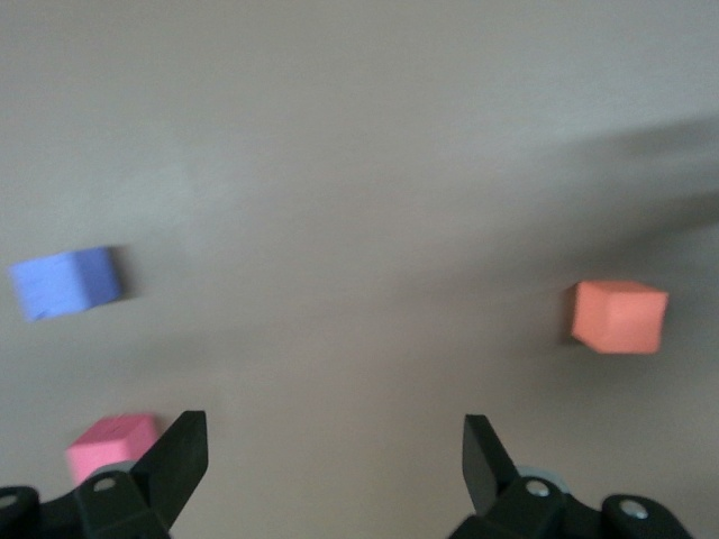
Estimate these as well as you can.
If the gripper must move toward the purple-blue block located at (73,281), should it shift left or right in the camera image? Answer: left
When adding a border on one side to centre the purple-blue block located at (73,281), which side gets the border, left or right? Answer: left
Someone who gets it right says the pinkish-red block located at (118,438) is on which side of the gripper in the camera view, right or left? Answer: left
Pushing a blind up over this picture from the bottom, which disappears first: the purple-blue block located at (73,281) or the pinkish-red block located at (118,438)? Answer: the pinkish-red block
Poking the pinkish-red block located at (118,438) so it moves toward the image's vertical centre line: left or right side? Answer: left
